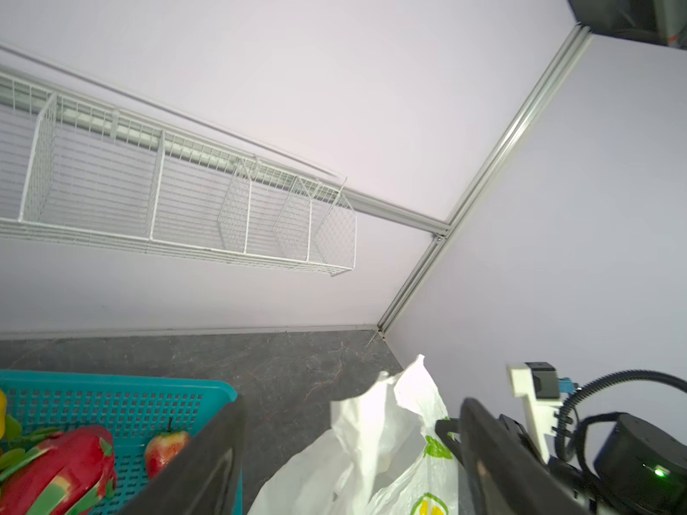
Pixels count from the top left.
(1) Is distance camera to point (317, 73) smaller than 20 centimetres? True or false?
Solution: False
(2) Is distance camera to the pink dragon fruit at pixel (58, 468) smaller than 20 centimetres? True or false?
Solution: False
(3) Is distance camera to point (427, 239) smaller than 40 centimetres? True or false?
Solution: False
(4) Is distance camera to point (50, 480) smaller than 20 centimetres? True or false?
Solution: False
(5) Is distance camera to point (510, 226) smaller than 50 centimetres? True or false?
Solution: False
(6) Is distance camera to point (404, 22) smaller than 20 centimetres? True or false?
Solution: False
